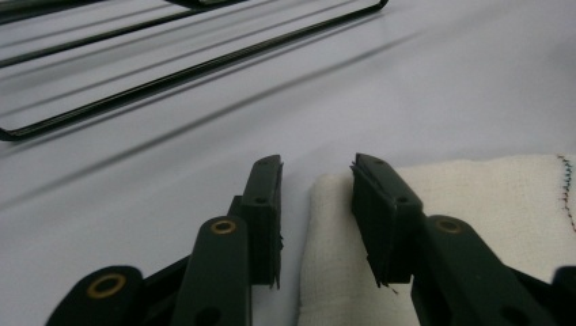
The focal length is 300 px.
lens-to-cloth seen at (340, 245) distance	10.3 cm
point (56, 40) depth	13.5 cm
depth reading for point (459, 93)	15.9 cm
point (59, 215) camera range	10.3 cm
